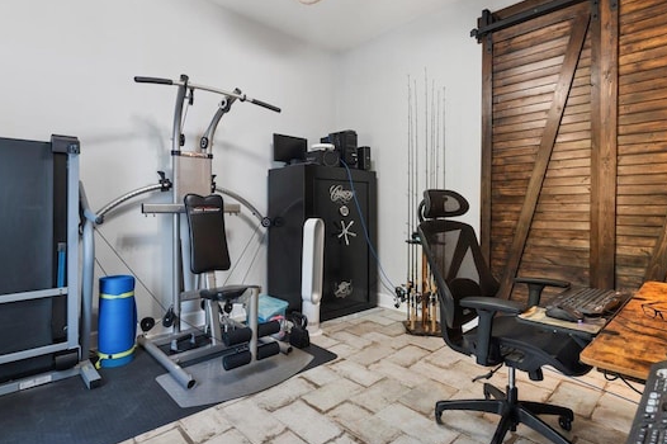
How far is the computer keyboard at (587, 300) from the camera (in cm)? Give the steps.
Endpoints: (550, 300), (623, 304)
Actual span ≈ 28.5 cm
Span in pixels = sqrt((623 - 550)^2 + (304 - 300)^2) = 73 px
Focal length ≈ 360 px
Distance from the camera = focal length * actual span / span in pixels = 360 * 28.5 / 73 = 140.5 cm
